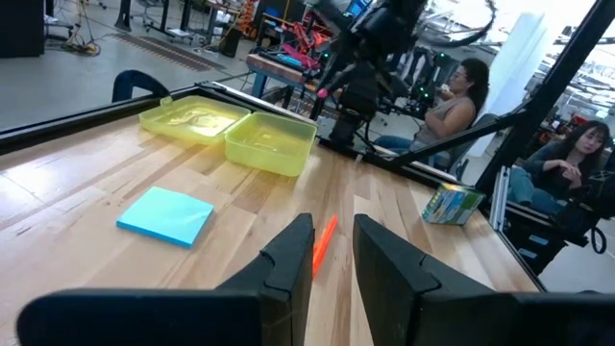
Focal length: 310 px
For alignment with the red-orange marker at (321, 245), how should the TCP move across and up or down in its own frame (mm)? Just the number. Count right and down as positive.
[4, 159]
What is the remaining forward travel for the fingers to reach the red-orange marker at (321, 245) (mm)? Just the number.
238
